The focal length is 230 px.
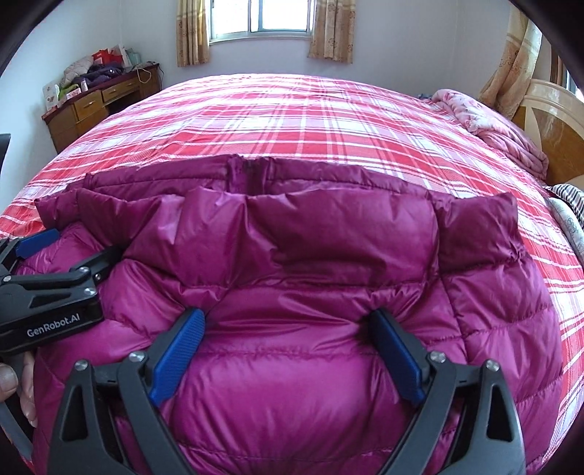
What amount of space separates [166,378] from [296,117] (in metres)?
0.406

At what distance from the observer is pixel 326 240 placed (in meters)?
0.107

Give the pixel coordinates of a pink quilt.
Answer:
(493,124)

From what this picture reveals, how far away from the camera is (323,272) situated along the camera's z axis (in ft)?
0.362

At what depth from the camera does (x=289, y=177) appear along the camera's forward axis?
0.127m

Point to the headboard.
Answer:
(555, 121)

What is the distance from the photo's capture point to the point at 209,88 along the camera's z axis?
2.050ft

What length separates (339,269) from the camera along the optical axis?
10.9 cm

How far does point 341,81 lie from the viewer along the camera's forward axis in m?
0.820

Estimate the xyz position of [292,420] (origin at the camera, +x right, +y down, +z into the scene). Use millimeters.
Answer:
(3, 71, 73)

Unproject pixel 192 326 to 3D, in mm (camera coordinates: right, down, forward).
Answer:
(-43, 36, 95)

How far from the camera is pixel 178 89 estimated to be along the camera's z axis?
707 mm

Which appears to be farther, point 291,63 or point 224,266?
point 291,63

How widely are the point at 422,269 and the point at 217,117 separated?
1.346 ft

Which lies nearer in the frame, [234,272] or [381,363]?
[381,363]

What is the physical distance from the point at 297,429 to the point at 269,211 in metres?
0.103

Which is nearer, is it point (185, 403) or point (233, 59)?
point (185, 403)

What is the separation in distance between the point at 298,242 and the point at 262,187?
0.043 metres

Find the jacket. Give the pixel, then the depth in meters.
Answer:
[310, 365], 0.092 meters

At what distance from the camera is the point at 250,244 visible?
111mm
